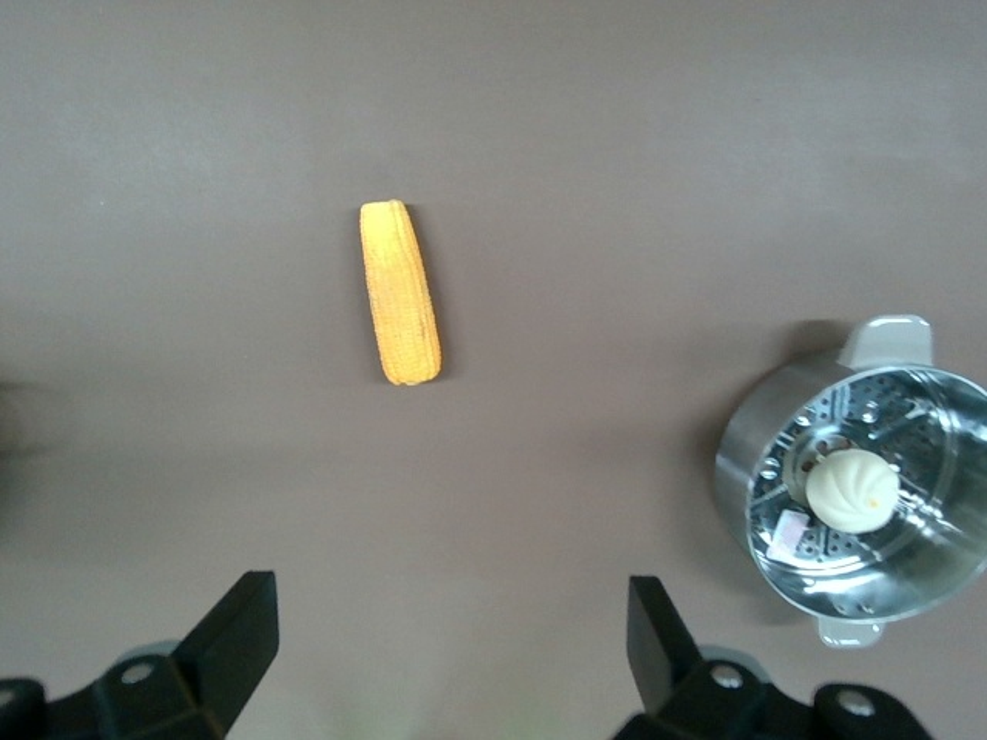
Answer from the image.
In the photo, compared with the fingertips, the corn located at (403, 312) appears higher.
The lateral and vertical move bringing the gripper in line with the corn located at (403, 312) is 6.3 cm to the left and 7.1 cm up.
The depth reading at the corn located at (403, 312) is 48.6 cm.
